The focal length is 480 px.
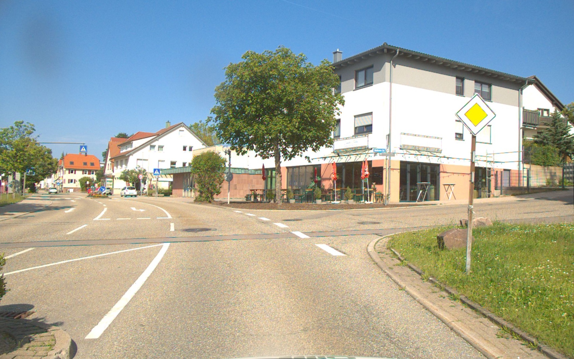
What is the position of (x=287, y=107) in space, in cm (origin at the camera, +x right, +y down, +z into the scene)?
(-21, -355, 2606)

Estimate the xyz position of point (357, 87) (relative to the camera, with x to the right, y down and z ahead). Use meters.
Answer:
(4.32, -5.58, 31.84)

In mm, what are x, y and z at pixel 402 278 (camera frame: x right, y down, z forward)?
(1703, 1492, 7390)

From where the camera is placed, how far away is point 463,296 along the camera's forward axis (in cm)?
622

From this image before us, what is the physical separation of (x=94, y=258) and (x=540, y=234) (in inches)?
372

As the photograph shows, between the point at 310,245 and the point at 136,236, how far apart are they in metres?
5.53

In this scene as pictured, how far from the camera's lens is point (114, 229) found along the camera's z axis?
16026 mm

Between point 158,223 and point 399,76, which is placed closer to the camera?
point 158,223

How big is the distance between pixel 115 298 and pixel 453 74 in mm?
30157

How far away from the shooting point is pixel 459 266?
728cm

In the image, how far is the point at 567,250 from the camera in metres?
8.18

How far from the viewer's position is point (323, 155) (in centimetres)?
3453

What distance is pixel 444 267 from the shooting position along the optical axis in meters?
7.37

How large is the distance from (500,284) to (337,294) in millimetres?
2078

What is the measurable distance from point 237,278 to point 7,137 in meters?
41.8

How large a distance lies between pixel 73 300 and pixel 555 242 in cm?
842

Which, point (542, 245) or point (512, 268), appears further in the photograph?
point (542, 245)

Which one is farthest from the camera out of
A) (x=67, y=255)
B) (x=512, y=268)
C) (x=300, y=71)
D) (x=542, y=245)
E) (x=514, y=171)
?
(x=514, y=171)

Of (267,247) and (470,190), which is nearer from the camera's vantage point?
(267,247)

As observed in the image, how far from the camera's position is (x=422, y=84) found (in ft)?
101

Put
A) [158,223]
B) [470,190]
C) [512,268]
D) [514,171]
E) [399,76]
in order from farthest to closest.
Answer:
[514,171] > [470,190] > [399,76] > [158,223] > [512,268]

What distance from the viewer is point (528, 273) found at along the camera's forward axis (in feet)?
21.6

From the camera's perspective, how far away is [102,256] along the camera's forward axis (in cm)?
1018
